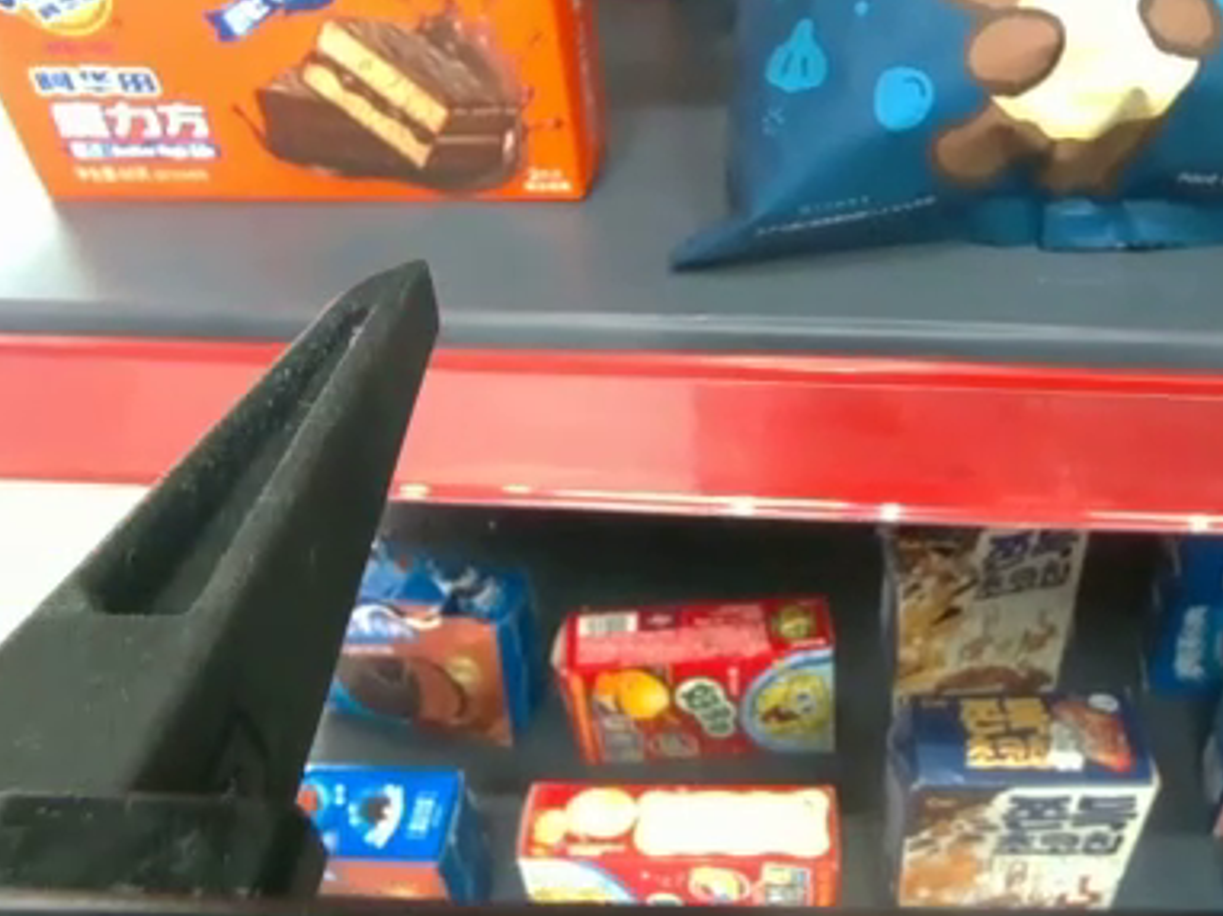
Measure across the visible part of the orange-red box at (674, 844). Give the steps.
Real size ~ 15.5 cm
Endpoints: (520, 842), (837, 848)
Size in the image = sqrt((837 - 520)**2 + (848 - 842)**2) = 317 px
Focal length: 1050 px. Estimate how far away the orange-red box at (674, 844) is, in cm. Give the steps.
Depth = focal length * real size / size in the image = 1050 * 15.5 / 317 = 51.3 cm
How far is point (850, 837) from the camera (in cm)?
57.9
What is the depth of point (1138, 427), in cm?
26.4
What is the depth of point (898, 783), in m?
0.482
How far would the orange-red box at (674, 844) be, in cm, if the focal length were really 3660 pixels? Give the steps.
Depth = focal length * real size / size in the image = 3660 * 15.5 / 317 = 179.0 cm
